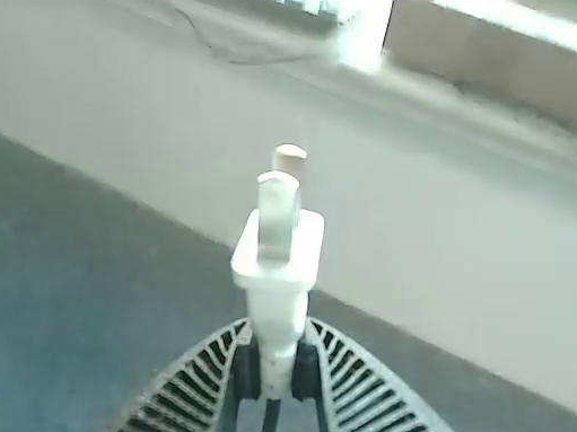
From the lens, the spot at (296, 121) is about 47.9 cm away.
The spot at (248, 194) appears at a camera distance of 55.2 cm.
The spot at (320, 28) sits 47.3 cm from the camera.
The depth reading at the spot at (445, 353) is 52.8 cm.
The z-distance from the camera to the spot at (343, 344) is 11.3 cm.
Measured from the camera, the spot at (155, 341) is 48.0 cm away.
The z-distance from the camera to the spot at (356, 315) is 54.9 cm.
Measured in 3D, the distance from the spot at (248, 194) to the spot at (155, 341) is 17.7 cm.
